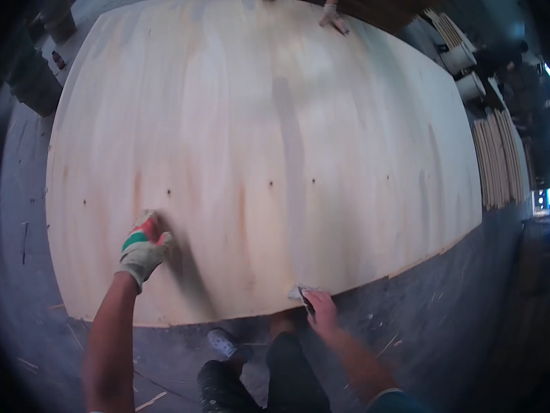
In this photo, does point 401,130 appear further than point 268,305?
Yes

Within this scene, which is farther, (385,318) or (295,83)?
(385,318)

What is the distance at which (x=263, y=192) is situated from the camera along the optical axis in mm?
578

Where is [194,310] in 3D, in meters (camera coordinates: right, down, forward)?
(-0.235, 0.295, 0.521)

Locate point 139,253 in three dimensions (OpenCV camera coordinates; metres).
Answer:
(-0.267, 0.093, 0.344)

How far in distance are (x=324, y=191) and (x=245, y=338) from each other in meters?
1.01

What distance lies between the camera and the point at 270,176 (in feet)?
1.93

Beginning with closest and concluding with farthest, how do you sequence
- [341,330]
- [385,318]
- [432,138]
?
1. [341,330]
2. [432,138]
3. [385,318]

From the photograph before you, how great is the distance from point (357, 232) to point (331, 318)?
301 millimetres

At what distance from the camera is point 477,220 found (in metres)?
1.08

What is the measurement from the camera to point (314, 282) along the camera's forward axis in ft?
2.00

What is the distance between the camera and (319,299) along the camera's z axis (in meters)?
0.52

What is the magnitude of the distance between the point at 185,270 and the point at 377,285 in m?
1.40

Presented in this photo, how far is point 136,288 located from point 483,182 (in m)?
4.21

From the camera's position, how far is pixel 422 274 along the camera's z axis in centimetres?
161.2

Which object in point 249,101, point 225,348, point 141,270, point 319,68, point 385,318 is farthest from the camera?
point 385,318

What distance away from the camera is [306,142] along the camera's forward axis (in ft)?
2.01

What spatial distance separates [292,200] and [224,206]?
0.19 meters

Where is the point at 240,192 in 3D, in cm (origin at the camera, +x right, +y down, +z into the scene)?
(-9.3, -3.8, 56.0)

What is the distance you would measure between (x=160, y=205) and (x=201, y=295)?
0.27 m

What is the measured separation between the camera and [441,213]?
33.34 inches

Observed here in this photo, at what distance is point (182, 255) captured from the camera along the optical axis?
1.697 feet

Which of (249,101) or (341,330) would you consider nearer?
(341,330)
